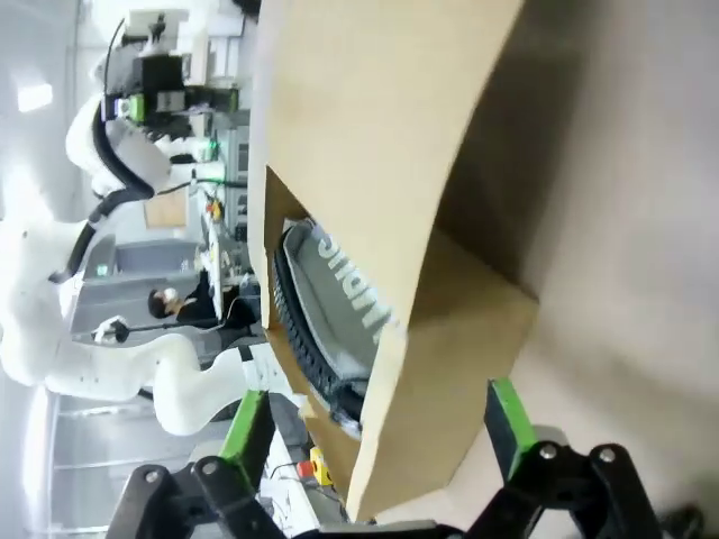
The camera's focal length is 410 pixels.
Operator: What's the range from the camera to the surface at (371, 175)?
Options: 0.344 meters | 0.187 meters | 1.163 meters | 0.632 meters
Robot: 0.187 meters
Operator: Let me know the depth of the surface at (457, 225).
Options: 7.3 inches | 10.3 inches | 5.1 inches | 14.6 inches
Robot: 10.3 inches
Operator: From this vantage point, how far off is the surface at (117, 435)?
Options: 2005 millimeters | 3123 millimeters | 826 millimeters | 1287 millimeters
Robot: 3123 millimeters
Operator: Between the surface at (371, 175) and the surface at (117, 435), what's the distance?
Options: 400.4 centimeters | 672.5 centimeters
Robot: 400.4 centimeters
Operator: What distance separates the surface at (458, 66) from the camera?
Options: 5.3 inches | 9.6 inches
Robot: 5.3 inches
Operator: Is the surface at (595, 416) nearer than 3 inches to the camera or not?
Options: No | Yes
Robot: No
